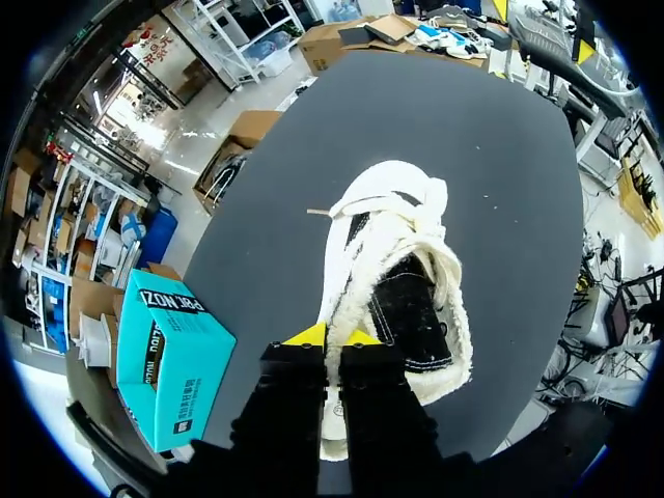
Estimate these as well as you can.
What's the camera depth reading for the spot at <220, 193>? Report lengths in centimeters.
116.4 cm

Report the depth difference of the spot at <167, 146> with respect to the spot at <301, 283>. Report lengths in centimeters.
238.7 cm

Checking: how far is the spot at <234, 77> from my camera right now? Report lengths in centimeters.
225.8 cm

